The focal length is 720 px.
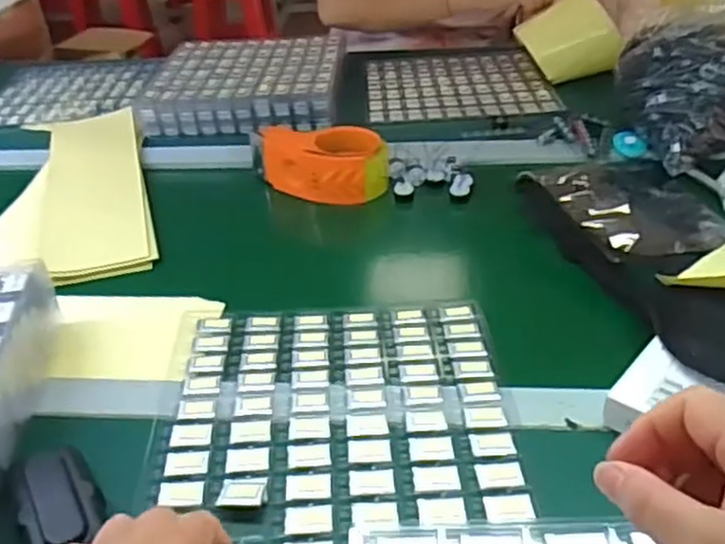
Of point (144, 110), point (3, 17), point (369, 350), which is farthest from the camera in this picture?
point (3, 17)

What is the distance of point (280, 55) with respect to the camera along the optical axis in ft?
3.557

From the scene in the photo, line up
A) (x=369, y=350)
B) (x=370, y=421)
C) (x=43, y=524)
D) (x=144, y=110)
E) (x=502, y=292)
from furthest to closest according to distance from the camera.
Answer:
(x=144, y=110) > (x=502, y=292) > (x=369, y=350) > (x=370, y=421) > (x=43, y=524)

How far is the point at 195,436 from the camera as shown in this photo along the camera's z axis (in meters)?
0.518

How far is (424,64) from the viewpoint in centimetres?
113.4

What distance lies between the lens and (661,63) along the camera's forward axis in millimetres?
821

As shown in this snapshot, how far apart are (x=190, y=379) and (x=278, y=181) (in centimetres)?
33.0

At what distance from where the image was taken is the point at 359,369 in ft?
1.868

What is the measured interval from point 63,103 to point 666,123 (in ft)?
2.739

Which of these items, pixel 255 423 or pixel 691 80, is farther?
pixel 691 80

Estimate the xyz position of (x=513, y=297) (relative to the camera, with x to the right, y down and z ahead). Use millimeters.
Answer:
(157, 26, 760)

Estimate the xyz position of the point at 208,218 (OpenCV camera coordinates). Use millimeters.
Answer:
(-182, -64, 851)

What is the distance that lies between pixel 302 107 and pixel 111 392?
48.0 cm

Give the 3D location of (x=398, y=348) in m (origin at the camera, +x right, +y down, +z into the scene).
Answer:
(0.029, 0.062, 0.589)

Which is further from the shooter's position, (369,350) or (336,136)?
(336,136)

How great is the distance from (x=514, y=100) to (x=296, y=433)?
62.7 cm

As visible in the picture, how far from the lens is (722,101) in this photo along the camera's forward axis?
80.7 cm

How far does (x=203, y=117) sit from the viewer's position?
95.4cm

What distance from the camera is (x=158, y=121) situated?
94.9 cm

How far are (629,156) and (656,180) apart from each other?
4.6cm

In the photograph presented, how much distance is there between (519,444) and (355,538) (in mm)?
170

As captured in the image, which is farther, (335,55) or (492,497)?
(335,55)

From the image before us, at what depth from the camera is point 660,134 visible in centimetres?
82.7
